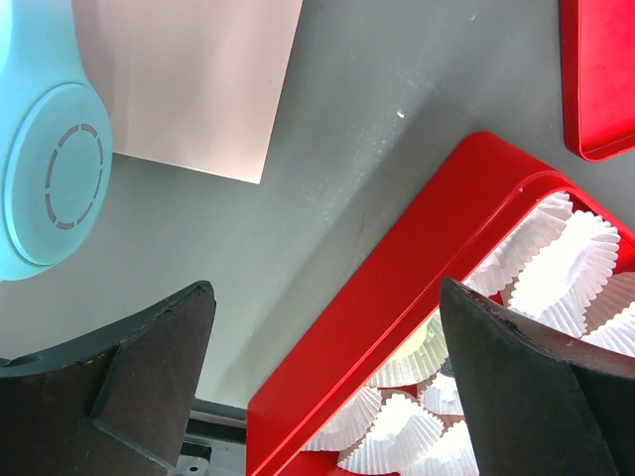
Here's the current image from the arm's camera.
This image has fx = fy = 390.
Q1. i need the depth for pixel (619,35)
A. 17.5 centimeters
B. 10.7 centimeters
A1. A.

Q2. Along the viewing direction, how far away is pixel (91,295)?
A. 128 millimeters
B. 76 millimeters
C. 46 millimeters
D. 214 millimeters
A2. D.

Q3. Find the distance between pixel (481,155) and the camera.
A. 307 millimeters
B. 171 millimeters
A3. B.

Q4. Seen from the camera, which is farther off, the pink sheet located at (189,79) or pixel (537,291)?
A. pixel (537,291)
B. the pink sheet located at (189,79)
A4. A.

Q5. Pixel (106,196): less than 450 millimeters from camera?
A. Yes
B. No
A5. A.

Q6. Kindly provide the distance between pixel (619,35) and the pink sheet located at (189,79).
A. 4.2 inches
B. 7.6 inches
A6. B.

